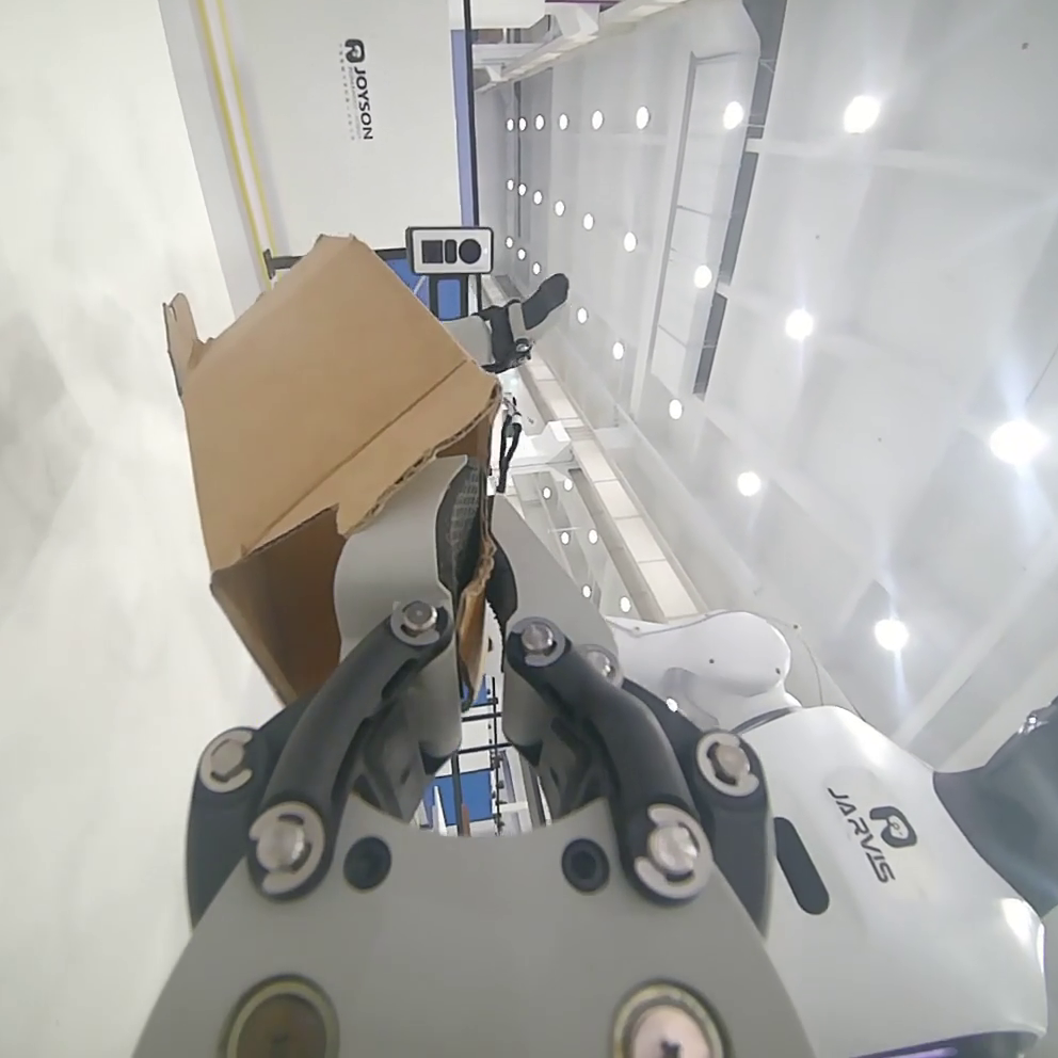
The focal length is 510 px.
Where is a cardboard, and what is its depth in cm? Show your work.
Location: (338, 383)
Opposite edges: (203, 533), (432, 316)
Size in the image = √((432 − 203)² + (533 − 316)²) = 315 px
Physical size ≈ 7.5 cm
Distance = focal length × physical size / size in the image = 510 × 7.5 / 315 = 12.1 cm
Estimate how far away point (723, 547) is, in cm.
551.3
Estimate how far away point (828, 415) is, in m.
4.270
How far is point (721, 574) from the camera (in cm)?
548.6
